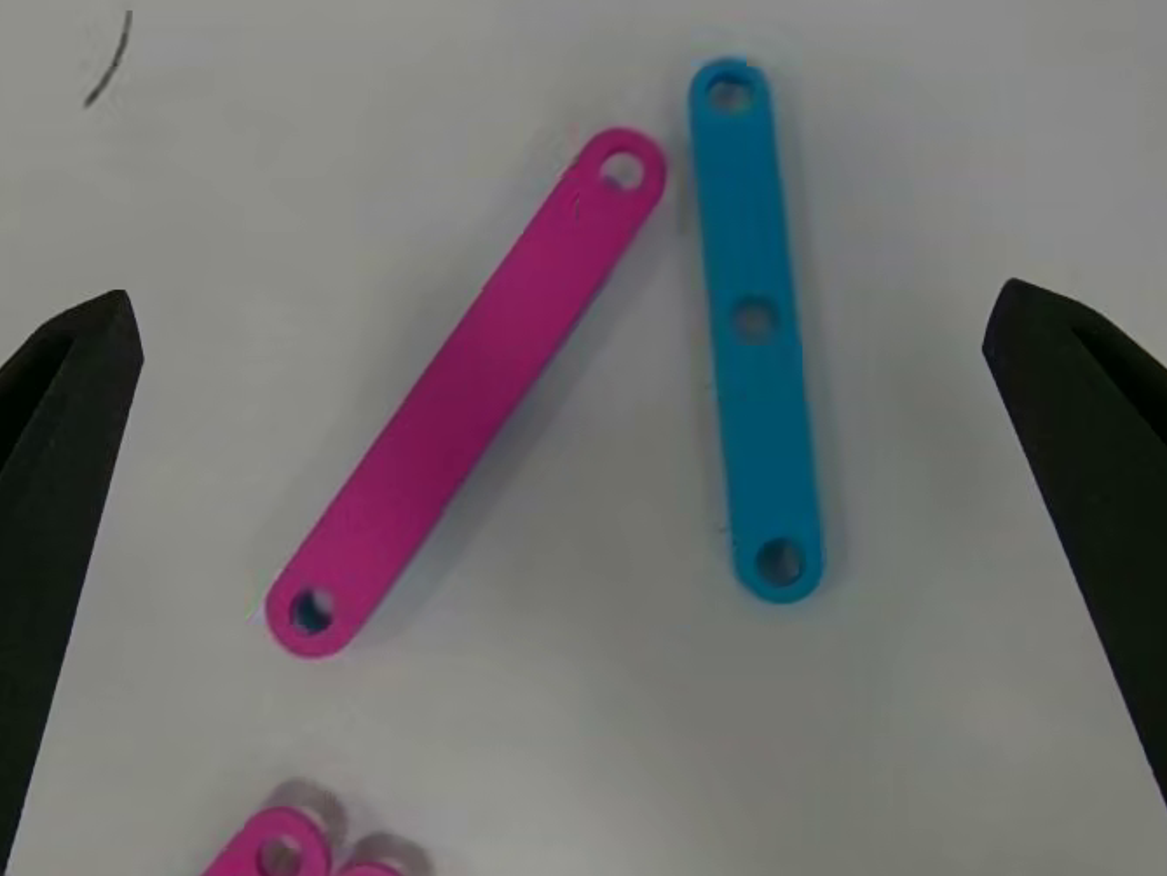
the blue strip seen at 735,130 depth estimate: 24.5 cm
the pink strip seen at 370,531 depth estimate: 23.1 cm
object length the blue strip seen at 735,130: 11.7 cm
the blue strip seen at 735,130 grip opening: 1.7 cm
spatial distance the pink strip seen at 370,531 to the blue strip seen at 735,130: 11.5 cm
